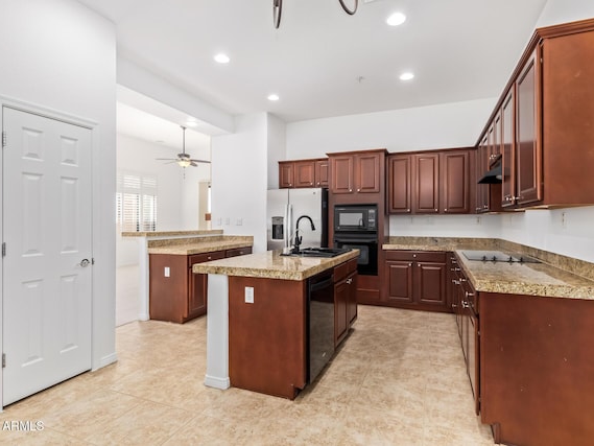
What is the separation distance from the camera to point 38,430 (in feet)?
6.60

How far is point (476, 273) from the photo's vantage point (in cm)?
214

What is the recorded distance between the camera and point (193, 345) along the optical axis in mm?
3406

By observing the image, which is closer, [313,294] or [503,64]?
[313,294]

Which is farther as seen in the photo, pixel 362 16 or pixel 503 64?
pixel 503 64

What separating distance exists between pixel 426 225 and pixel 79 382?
4718 mm

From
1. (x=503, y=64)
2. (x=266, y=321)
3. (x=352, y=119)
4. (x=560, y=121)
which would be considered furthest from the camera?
(x=352, y=119)

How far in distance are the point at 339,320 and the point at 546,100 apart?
2.28 metres

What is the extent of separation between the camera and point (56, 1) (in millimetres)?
2565

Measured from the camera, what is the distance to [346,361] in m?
2.94

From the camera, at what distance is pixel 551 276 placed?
2.04m

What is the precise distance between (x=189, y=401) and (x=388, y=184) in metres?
3.92

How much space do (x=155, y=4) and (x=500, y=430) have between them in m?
3.96

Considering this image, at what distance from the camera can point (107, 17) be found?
116 inches

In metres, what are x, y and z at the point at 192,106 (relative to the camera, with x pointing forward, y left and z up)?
(4.84, 1.53, 1.72)

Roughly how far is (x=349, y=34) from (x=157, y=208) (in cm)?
743

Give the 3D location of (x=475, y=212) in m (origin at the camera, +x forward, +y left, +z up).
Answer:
(4.53, -2.50, 0.15)

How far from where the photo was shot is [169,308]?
13.8ft

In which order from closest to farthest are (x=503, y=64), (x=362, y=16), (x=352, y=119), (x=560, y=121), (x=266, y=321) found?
(x=560, y=121)
(x=266, y=321)
(x=362, y=16)
(x=503, y=64)
(x=352, y=119)

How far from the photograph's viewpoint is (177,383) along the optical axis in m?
2.57

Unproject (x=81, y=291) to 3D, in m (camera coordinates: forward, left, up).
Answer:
(2.75, 1.78, -0.57)

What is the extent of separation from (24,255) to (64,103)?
3.93ft

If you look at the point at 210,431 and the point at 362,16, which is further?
the point at 362,16
